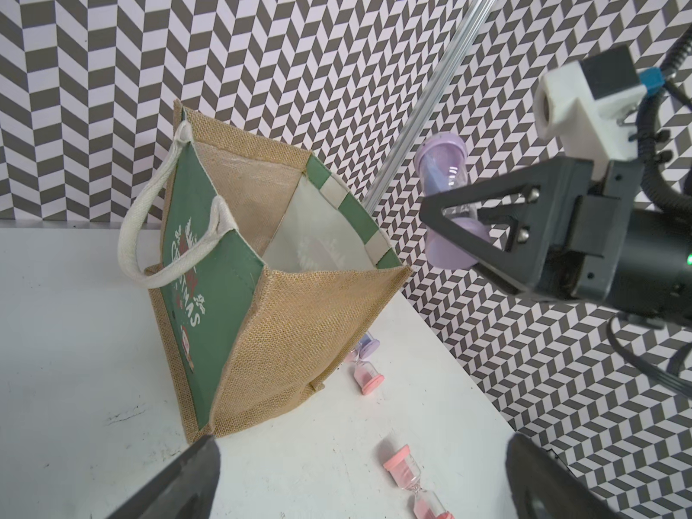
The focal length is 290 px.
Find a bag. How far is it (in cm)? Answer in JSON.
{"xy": [280, 273], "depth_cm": 20.0}
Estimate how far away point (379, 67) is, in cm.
57.3
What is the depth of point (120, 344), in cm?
33.5
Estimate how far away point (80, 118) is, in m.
0.356
